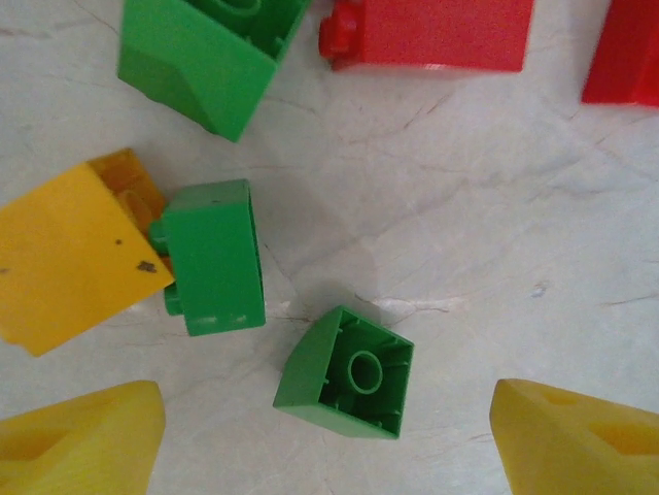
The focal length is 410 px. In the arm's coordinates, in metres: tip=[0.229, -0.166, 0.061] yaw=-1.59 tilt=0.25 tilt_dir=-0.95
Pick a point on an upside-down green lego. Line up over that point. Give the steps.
Upside-down green lego: at (348, 372)
Spot straight below the gripper: (298, 312)
Offset right in the image ≈ 0.012 m
Offset up in the image ≈ -0.012 m
Image right, in the arm's axes = (cos(yaw), sin(yaw)) = (cos(-1.59), sin(-1.59)) = (-0.019, -1.000)
Image up, in the arm's axes = (-sin(yaw), cos(yaw)) = (1.000, -0.019)
Move = offset right * image right + offset up * image up = 0.012 * (-0.019, -1.000) + (-0.012) * (1.000, -0.019) = (-0.012, -0.012) m
Goal = tip + move = (0.229, -0.166) + (-0.012, -0.012) = (0.217, -0.178) m
Distance to move = sqrt((-0.012)^2 + (-0.012)^2) = 0.017 m
Already lined up (within 0.02 m)? 0.017 < 0.02, so yes
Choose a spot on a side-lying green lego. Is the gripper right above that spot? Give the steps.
Side-lying green lego: at (212, 256)
Spot straight below the gripper: (298, 312)
Offset right in the image ≈ -0.024 m
Offset up in the image ≈ 0.033 m
Image right, in the arm's axes = (cos(yaw), sin(yaw)) = (cos(-1.59), sin(-1.59)) = (-0.019, -1.000)
Image up, in the arm's axes = (-sin(yaw), cos(yaw)) = (1.000, -0.019)
Move = offset right * image right + offset up * image up = -0.024 * (-0.019, -1.000) + 0.033 * (1.000, -0.019) = (0.033, 0.023) m
Goal = tip + move = (0.229, -0.166) + (0.033, 0.023) = (0.262, -0.143) m
Distance to move = sqrt(0.033^2 + 0.023^2) = 0.040 m
Lined up (within 0.02 m)? 0.040 >= 0.02, so no
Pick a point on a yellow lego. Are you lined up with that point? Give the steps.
Yellow lego: at (67, 258)
Spot straight below the gripper: (298, 312)
Offset right in the image ≈ -0.055 m
Offset up in the image ≈ 0.034 m
Image right, in the arm's axes = (cos(yaw), sin(yaw)) = (cos(-1.59), sin(-1.59)) = (-0.019, -1.000)
Image up, in the arm's axes = (-sin(yaw), cos(yaw)) = (1.000, -0.019)
Move = offset right * image right + offset up * image up = -0.055 * (-0.019, -1.000) + 0.034 * (1.000, -0.019) = (0.035, 0.054) m
Goal = tip + move = (0.229, -0.166) + (0.035, 0.054) = (0.264, -0.112) m
Distance to move = sqrt(0.035^2 + 0.054^2) = 0.064 m
Lined up (within 0.02 m)? 0.064 >= 0.02, so no
